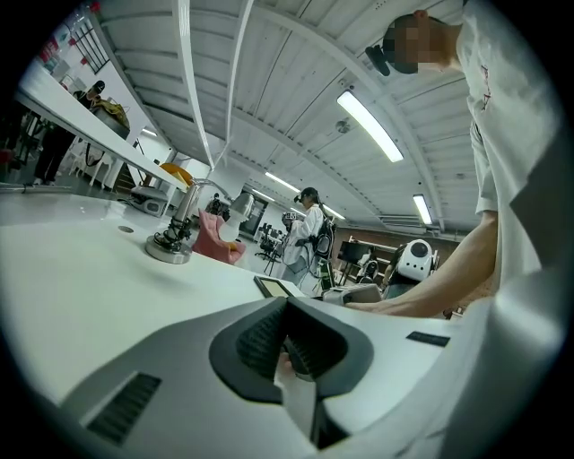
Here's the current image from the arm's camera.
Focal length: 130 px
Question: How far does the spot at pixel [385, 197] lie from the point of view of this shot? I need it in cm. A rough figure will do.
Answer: 297 cm.

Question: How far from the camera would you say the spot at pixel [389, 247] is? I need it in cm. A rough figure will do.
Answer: 359 cm.

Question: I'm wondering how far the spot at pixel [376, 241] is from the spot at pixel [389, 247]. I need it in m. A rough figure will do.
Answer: 0.49 m.

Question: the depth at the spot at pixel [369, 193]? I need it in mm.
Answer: 3139 mm.

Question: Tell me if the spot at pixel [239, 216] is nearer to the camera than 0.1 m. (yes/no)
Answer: No.

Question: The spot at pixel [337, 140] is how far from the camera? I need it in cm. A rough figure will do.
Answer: 203 cm.

